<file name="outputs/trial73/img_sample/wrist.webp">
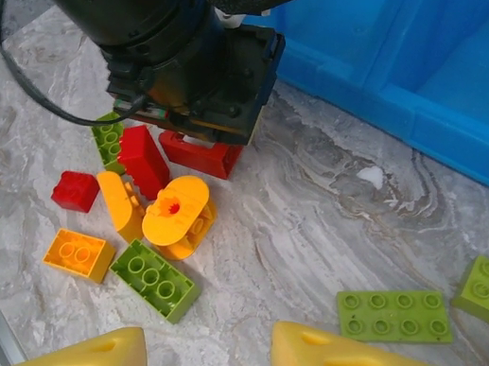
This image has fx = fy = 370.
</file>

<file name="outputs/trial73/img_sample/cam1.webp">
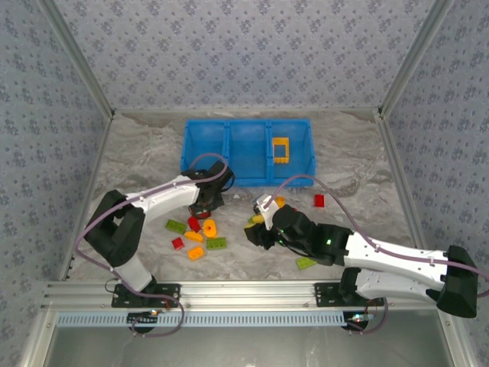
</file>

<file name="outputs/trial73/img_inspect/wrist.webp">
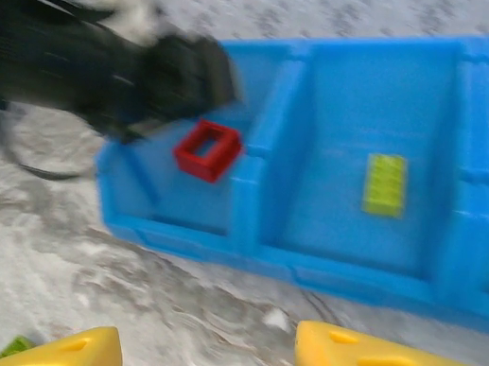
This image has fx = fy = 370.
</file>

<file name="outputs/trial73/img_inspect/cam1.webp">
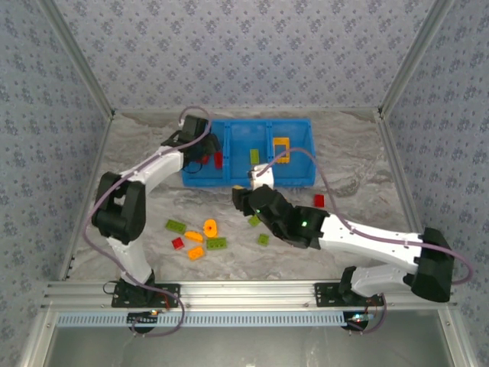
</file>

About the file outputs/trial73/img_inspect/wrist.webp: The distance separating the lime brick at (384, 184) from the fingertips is 0.32 m.
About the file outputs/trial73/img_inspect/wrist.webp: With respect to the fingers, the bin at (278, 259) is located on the right.
